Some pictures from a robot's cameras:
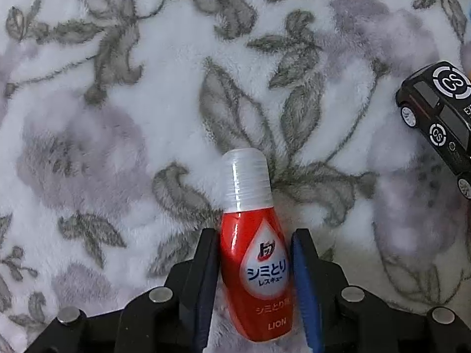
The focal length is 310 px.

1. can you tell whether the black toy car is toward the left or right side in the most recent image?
right
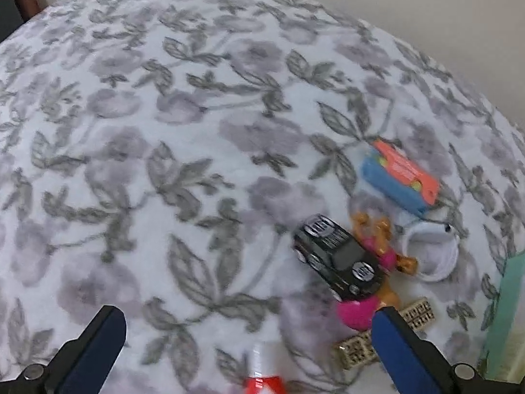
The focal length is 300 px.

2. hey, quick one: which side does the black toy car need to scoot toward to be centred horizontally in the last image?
left
